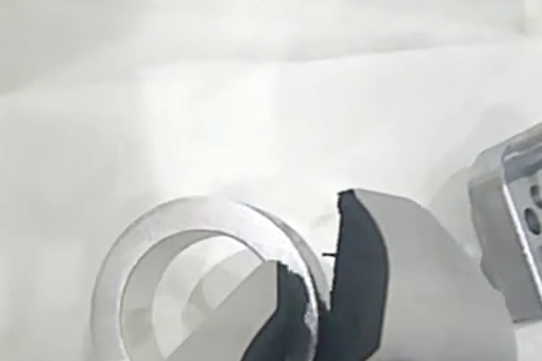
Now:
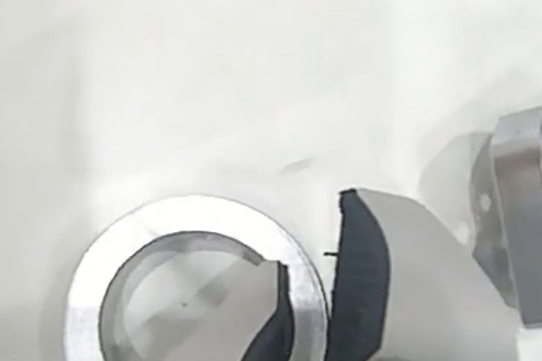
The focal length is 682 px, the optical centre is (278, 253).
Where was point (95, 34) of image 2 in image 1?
[162, 144]
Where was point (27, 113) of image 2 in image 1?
[121, 211]
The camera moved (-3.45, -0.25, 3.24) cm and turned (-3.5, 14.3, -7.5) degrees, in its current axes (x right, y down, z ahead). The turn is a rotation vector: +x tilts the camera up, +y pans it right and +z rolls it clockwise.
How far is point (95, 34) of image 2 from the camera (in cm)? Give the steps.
Same point in image 1: (162, 144)
Lens distortion: small
Without the rotation = (162, 144) rotated by (3.5, -14.3, 7.5) degrees = (-7, 63)
Parallax in x = -7 - 95 = -102 px
Pixels from centre = -7 - 278 = -285 px
Depth = (focal length * move right - pixels from centre * move ahead) / parallax = (682 * (-3.45) - (-285) * 3.24) / (-102) = (-2352.9 - (-923.4)) / (-102) = -1429.5 / (-102) = 14.0 cm
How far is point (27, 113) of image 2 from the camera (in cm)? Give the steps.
Same point in image 1: (121, 211)
Lens distortion: small
Without the rotation = (121, 211) rotated by (3.5, -14.3, 7.5) degrees = (-64, 129)
Parallax in x = -64 - 27 = -91 px
Pixels from centre = -64 - 278 = -342 px
Depth = (focal length * move right - pixels from centre * move ahead) / parallax = (682 * (-3.45) - (-342) * 3.24) / (-91) = (-2352.9 - (-1108.08)) / (-91) = -1244.82 / (-91) = 13.7 cm
